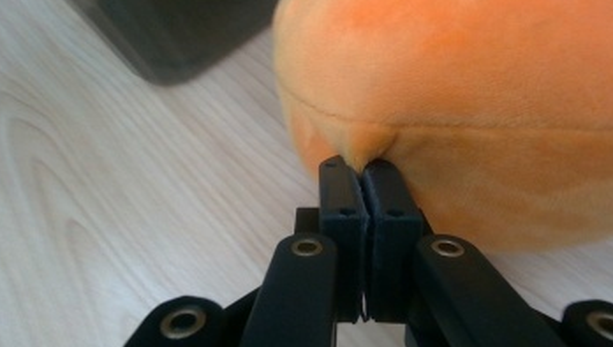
estimated depth of the orange plush toy located at (x=508, y=92): 4.5 inches
the spot at pixel (x=0, y=57) depth value: 10.1 inches
the spot at pixel (x=525, y=224) camera distance: 4.7 inches
the orange plush toy located at (x=508, y=92) to the spot at pixel (x=525, y=224) dist: 1.7 inches
lens-to-spot at pixel (x=524, y=215) distance: 4.7 inches
